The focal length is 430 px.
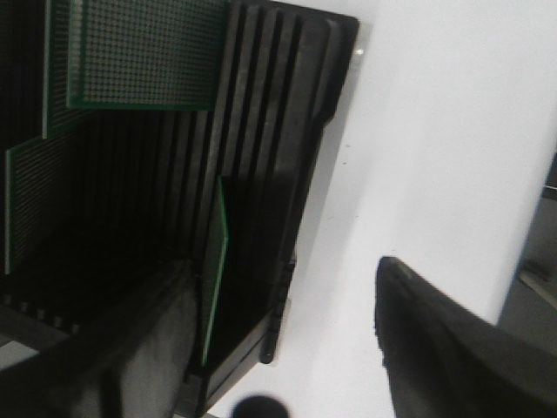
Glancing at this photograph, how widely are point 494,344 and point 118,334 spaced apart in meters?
0.07

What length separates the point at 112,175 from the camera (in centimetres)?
25.3

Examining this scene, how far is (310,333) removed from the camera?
25.8cm

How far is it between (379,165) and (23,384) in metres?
0.20

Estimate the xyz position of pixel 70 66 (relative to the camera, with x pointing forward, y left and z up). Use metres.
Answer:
(0.159, 0.077, 0.045)

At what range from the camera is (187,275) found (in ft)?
0.36

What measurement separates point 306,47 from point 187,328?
14.2 centimetres

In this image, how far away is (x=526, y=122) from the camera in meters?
0.21

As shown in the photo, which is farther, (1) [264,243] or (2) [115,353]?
(1) [264,243]

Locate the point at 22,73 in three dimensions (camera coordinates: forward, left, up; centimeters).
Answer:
(25.4, 15.2, 6.8)

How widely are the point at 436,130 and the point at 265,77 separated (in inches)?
3.64

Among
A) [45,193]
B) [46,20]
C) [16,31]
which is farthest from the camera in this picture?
[16,31]

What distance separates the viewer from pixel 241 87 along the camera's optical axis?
216mm

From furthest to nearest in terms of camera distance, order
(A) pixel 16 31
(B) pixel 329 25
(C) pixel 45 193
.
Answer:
(A) pixel 16 31, (C) pixel 45 193, (B) pixel 329 25

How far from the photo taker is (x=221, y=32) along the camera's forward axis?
0.689 feet

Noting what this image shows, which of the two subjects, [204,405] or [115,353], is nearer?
[115,353]

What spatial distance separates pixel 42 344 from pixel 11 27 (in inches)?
6.81

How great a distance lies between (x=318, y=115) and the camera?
0.705 ft

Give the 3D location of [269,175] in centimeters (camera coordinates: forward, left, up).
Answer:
(22.6, 0.5, 0.8)

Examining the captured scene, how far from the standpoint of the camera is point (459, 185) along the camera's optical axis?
0.734ft

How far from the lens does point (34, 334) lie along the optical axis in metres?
0.20

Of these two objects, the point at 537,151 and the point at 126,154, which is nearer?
the point at 537,151
